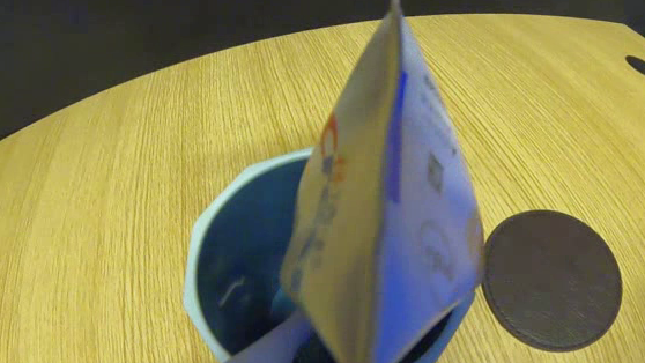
Work out how far the spot at [489, 180] is from the spot at [602, 263].
1: 112 mm
2: 64 mm
1
Along the optical axis, what's the offset from the spot at [602, 263] to the spot at [191, 158]?
1: 105 mm
2: 348 mm
3: 58 mm
4: 191 mm
1
Give the depth of the spot at [489, 180] relative to the camera.
1: 261 mm
2: 525 mm
1
In this picture, how far from the camera is the spot at [78, 224]?
1: 133 mm
2: 30 mm
3: 280 mm
4: 63 mm
3
How far is the spot at [607, 295] from where the picture was taken?
1: 73 mm
2: 116 mm
3: 186 mm
3
Pick the farther one: the spot at [601, 101] or the spot at [99, 361].
1: the spot at [601, 101]
2: the spot at [99, 361]
1
The spot at [607, 295] to the spot at [99, 361], how far?
1: 218 mm
2: 362 mm
2
What is the true 3D distance from the spot at [78, 224] to the spot at [601, 101]?
1: 1030 mm
2: 556 mm
2
